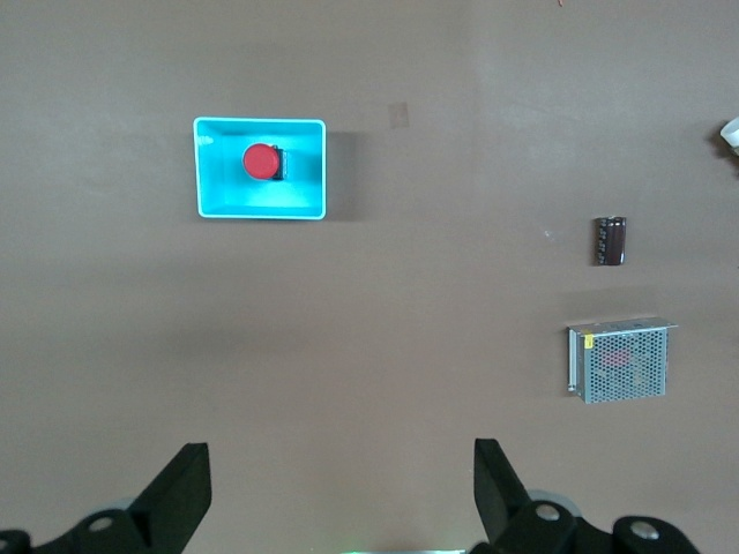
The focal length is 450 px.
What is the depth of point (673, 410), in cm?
64.0
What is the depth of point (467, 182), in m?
0.568
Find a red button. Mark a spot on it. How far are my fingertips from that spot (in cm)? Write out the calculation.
Where the fingertips would meet: pixel (345, 451), depth ≈ 16.4 cm
Red button: pixel (260, 156), depth ≈ 48.4 cm
Ahead = object depth - fingertip depth = 48.4 - 16.4 = 32.0 cm
Right of the fingertips ≈ -11.2 cm
Down from the fingertips ≈ -19.8 cm
Straight-line distance = √(ahead² + right² + down²) = √(32.0² + (-11.2)² + (-19.8)²) = 39.3 cm
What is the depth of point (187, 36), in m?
0.528
